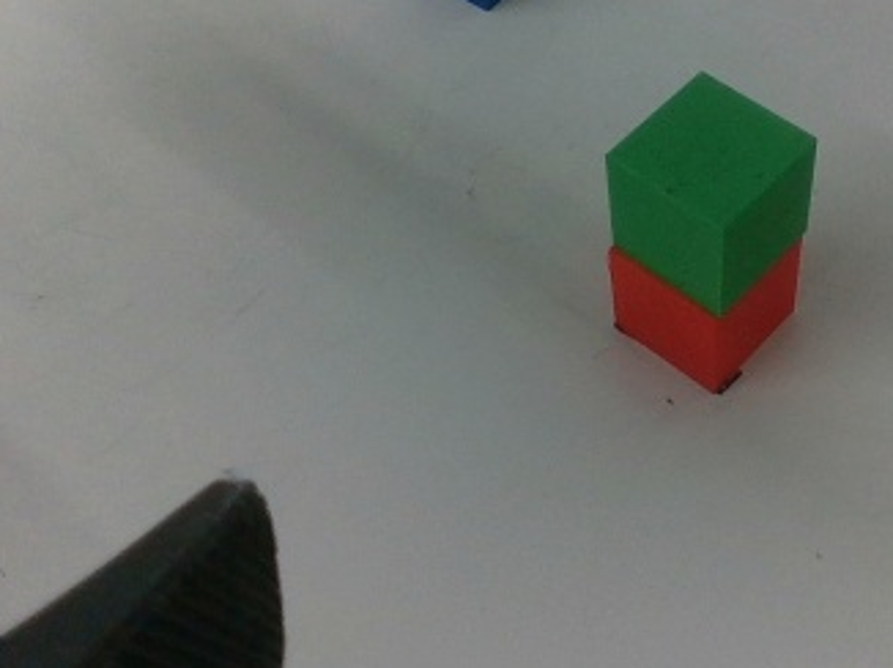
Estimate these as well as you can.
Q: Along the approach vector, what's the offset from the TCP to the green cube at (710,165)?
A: 11.1 inches
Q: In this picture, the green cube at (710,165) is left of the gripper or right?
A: right
